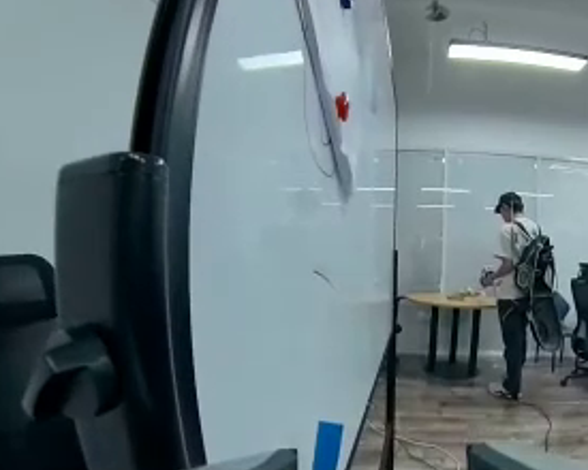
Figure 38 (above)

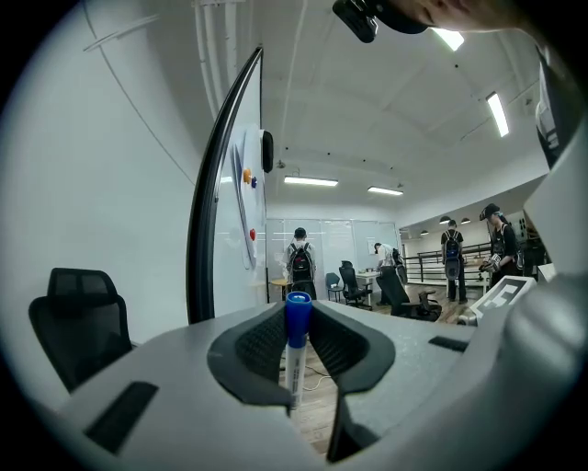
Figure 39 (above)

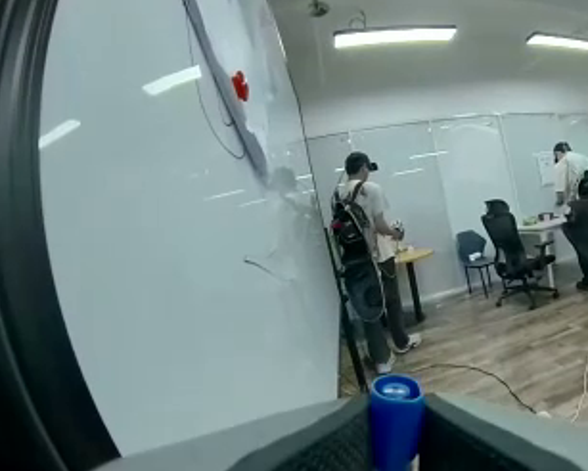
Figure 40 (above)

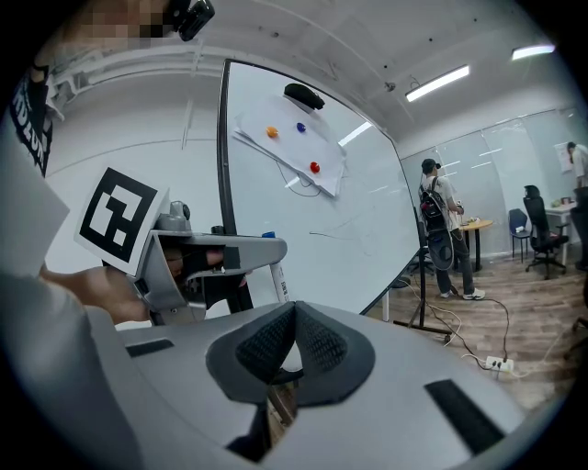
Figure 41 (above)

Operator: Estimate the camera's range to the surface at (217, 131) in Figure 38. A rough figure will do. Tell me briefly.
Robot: About 14 centimetres.
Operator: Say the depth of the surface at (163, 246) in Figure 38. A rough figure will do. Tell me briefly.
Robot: About 10 centimetres from the camera.
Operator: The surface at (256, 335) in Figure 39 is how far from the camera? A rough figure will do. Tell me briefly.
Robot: 7 centimetres from the camera.
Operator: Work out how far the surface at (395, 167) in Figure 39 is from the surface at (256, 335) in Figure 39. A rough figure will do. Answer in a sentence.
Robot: My estimate is 497 centimetres.
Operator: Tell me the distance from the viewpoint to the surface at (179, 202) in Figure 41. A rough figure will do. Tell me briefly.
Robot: 12 centimetres or so.
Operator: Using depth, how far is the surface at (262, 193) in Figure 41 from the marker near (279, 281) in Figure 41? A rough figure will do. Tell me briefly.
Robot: 17 centimetres or so.
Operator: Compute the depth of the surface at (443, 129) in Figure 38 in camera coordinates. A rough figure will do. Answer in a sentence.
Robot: It's 335 centimetres away.
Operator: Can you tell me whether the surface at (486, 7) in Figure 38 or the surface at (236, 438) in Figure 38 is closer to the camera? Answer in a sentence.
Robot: The surface at (236, 438) in Figure 38 sits closer.
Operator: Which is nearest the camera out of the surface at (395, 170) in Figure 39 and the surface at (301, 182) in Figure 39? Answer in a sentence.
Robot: The nearer one is the surface at (301, 182) in Figure 39.
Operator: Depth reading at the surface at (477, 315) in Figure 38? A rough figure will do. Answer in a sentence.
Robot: The depth is 263 centimetres.
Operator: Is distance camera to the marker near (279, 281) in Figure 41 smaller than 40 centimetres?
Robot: yes
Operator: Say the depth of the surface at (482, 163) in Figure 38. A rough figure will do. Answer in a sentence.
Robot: The depth is 315 centimetres.
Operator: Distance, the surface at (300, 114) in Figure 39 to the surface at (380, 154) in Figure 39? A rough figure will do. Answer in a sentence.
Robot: The distance is about 236 centimetres.
